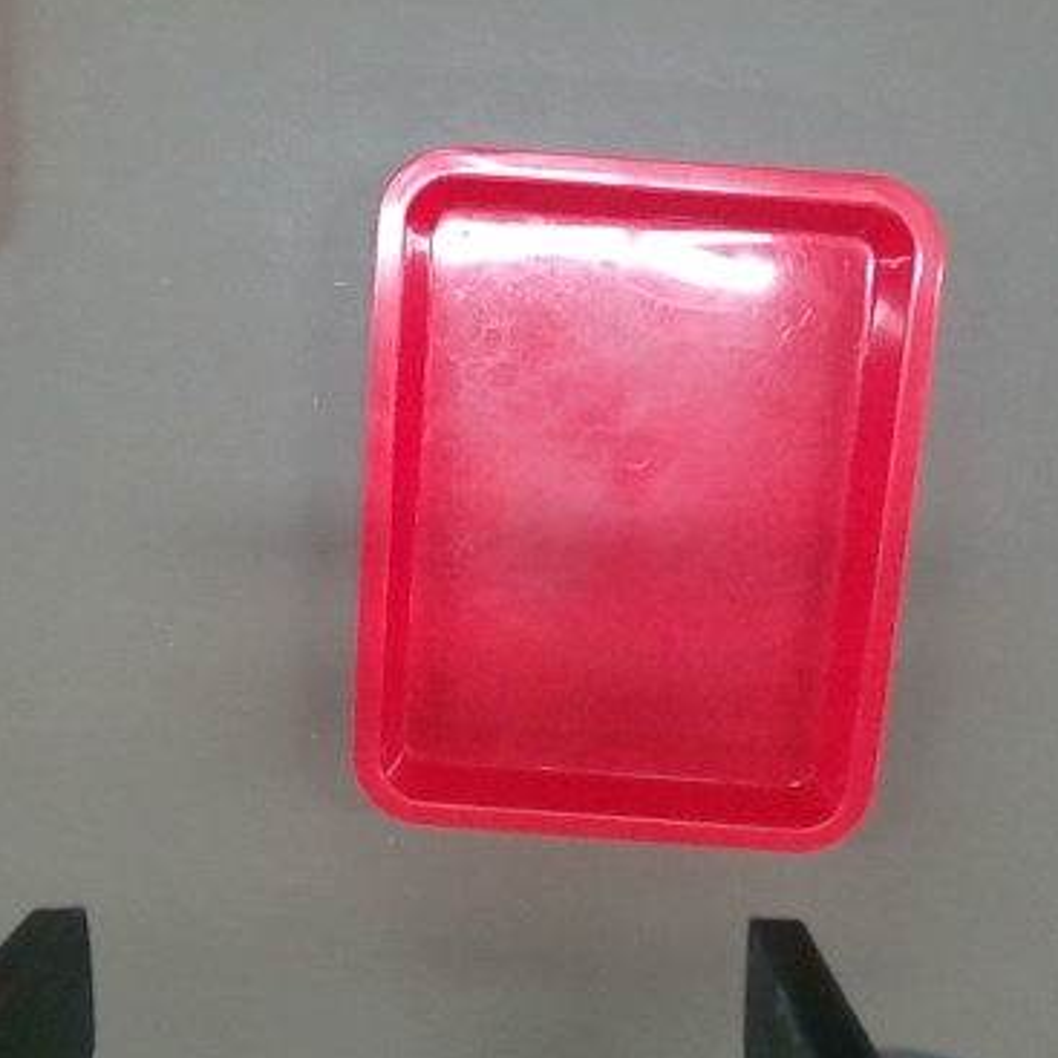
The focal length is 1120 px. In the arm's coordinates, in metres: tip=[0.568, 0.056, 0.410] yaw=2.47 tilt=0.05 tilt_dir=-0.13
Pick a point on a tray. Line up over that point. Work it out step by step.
Tray: at (652, 370)
Where the gripper would land: (505, 540)
Offset right in the image ~ 0.074 m
Offset up in the image ~ 0.084 m
Image right, in the arm's axes = (cos(yaw), sin(yaw)) = (cos(2.47), sin(2.47)) = (-0.783, 0.622)
Image up, in the arm's axes = (-sin(yaw), cos(yaw)) = (-0.622, -0.783)
Move = offset right * image right + offset up * image up = 0.074 * (-0.783, 0.622) + 0.084 * (-0.622, -0.783) = (-0.110, -0.020) m
Goal = tip + move = (0.568, 0.056) + (-0.110, -0.020) = (0.458, 0.036) m
Distance to move = sqrt((-0.110)**2 + (-0.020)**2) = 0.112 m
Lined up to begin with (within 0.02 m)? 0.112 >= 0.02, so no
